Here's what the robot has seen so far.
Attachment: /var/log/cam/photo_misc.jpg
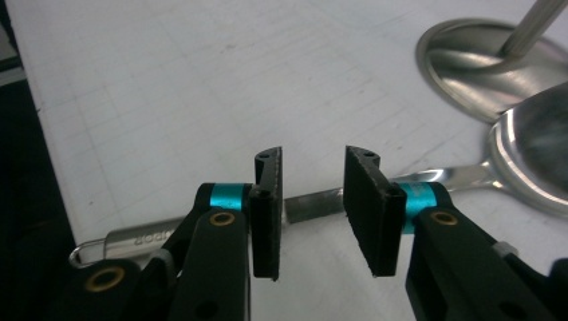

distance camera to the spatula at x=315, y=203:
17.4 cm
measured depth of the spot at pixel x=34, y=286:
21.0 cm
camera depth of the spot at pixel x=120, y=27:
28.8 cm
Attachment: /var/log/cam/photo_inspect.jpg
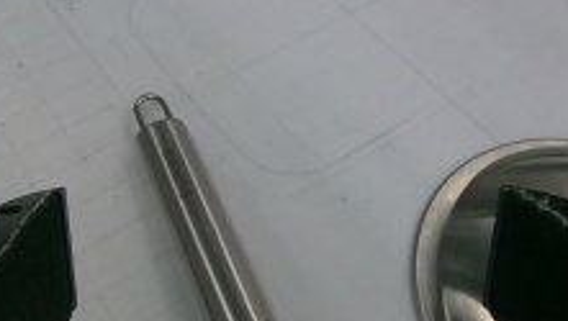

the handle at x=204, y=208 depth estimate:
20.8 cm
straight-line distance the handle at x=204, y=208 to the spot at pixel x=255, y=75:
8.6 cm
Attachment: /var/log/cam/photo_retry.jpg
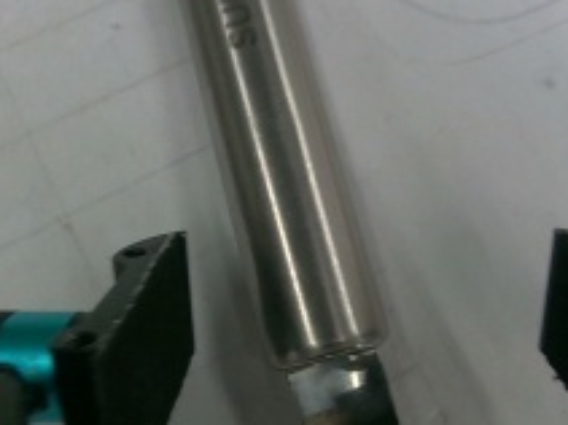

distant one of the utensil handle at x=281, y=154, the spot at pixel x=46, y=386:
the utensil handle at x=281, y=154
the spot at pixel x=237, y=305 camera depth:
11.5 cm
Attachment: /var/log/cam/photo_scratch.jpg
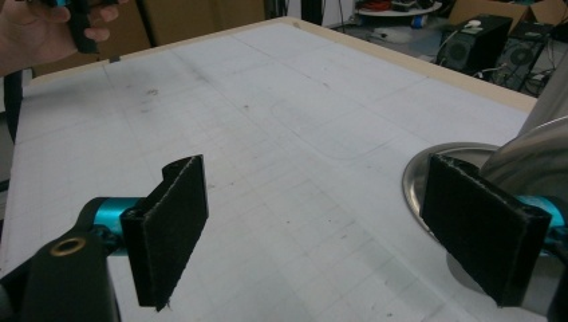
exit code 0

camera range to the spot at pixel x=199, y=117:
36.5 cm
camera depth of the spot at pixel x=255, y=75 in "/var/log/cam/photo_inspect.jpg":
26.9 cm
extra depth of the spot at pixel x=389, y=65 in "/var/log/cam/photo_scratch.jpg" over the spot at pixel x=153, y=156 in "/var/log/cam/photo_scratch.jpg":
14.1 cm
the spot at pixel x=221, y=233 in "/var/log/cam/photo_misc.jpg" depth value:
6.6 cm
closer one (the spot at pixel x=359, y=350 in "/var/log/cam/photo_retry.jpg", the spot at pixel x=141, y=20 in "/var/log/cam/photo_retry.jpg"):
the spot at pixel x=359, y=350 in "/var/log/cam/photo_retry.jpg"
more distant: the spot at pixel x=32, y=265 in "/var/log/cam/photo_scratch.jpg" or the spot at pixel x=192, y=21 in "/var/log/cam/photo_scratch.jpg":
the spot at pixel x=192, y=21 in "/var/log/cam/photo_scratch.jpg"
